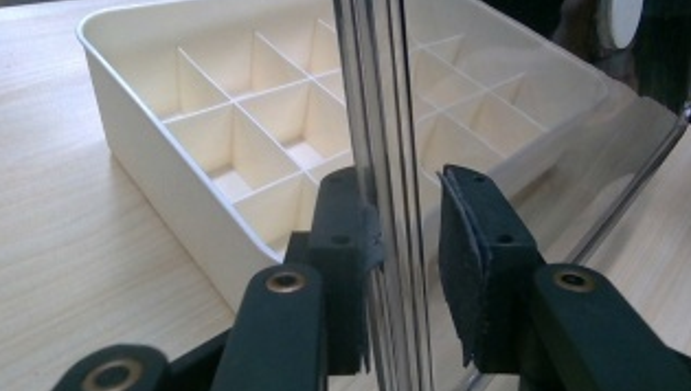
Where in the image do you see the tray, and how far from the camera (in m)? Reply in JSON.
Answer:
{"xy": [165, 157], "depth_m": 0.214}

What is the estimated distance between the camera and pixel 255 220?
235 millimetres

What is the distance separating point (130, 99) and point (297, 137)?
0.12 m

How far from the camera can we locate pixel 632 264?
1.050ft

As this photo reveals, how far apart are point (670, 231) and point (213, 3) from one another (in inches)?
14.38

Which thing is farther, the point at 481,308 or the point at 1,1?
the point at 1,1

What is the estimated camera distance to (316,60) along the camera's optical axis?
1.217 feet

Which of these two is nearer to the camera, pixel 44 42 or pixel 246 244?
pixel 246 244

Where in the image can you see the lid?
[507,56]

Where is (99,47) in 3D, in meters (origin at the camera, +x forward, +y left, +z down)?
(0.255, 0.132, -0.080)

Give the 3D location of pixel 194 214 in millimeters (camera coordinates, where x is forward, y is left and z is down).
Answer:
(215, 67, 8)

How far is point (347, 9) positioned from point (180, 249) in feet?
0.67

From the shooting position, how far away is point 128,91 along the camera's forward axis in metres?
0.22

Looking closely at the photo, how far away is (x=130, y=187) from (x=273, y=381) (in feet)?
0.81

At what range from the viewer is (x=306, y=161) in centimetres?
31.6

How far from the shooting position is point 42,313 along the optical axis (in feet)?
0.71

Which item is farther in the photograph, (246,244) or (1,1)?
(1,1)

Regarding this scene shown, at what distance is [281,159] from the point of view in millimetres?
251

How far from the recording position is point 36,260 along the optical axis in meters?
0.23
